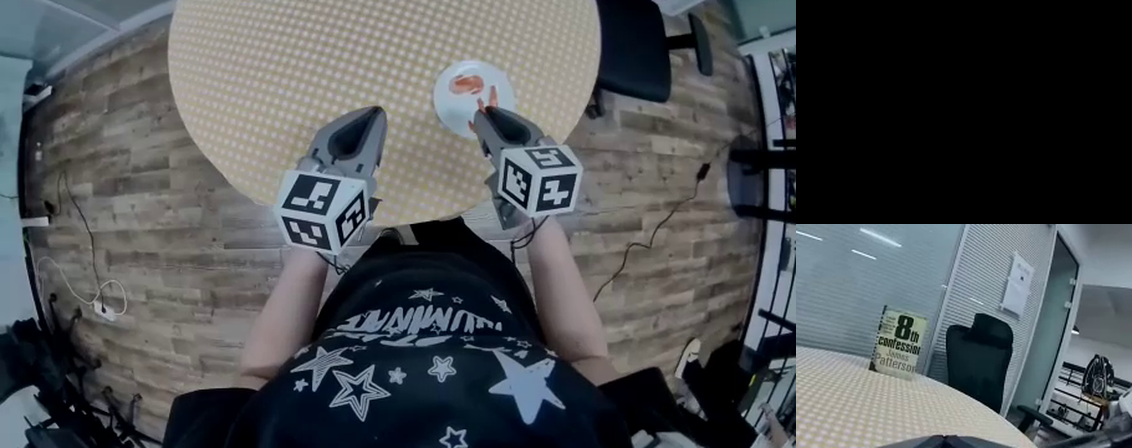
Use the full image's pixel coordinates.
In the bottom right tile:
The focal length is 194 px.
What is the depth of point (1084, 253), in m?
2.215
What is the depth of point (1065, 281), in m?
2.326
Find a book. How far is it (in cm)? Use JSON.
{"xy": [902, 345], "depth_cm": 70.3}
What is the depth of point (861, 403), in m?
0.443
